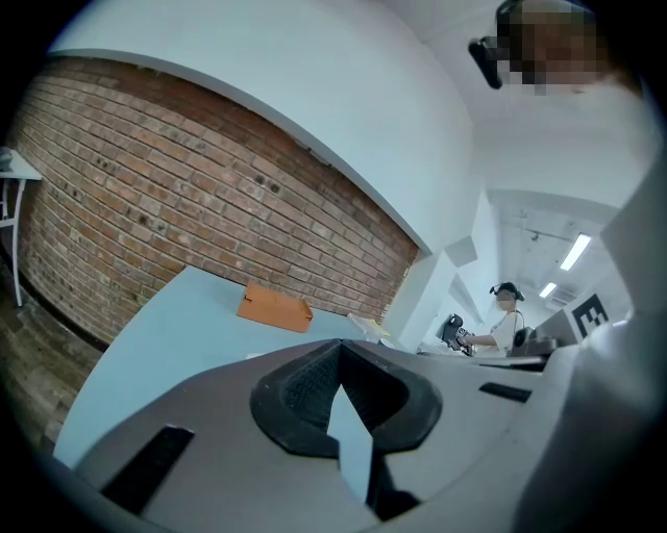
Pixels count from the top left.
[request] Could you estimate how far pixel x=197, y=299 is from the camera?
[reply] About 14.6 inches.
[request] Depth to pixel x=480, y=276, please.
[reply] About 73.5 inches.
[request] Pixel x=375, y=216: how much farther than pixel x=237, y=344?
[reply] About 21.2 inches.
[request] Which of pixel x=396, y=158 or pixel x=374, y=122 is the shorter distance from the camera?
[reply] Pixel x=374, y=122.
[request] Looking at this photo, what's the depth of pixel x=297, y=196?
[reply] About 25.2 inches.
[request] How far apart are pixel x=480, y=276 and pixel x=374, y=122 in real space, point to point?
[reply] About 100.3 inches.
